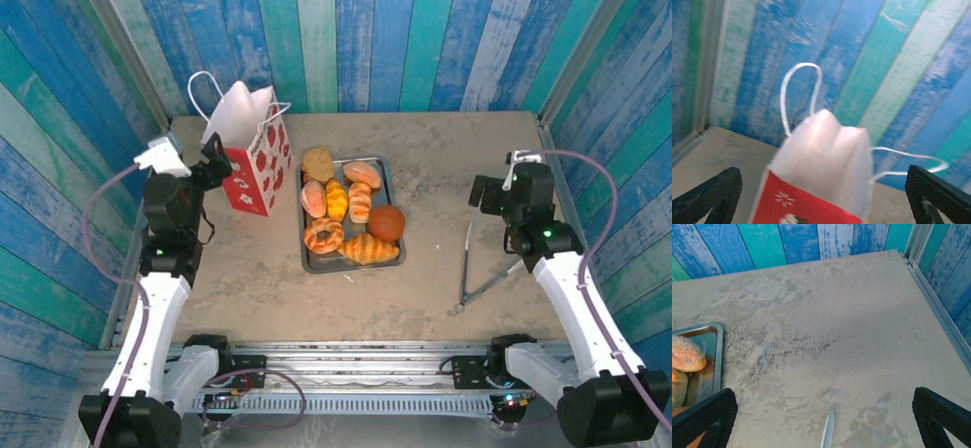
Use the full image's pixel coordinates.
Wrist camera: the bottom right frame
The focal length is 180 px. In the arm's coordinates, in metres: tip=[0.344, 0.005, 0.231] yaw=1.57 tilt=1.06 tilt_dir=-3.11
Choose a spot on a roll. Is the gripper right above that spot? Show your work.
Roll: at (686, 354)
Going straight down, the gripper lands at: (834, 433)
Gap right in the image ≈ -0.266 m
Gap up in the image ≈ 0.124 m
Image right, in the arm's axes = (cos(yaw), sin(yaw)) = (cos(1.57), sin(1.57)) = (0.001, 1.000)
Image up, in the arm's axes = (-sin(yaw), cos(yaw)) = (-1.000, 0.001)
Move = gap right × image right + gap up × image up = -0.266 × (0.001, 1.000) + 0.124 × (-1.000, 0.001) = (-0.124, -0.266) m
Target = tip + move = (0.344, 0.005) + (-0.124, -0.266) = (0.220, -0.261) m
Distance to move = √((-0.124)² + (-0.266)²) = 0.293 m
Lined up (within 0.02 m)? 0.293 ≥ 0.02, so no
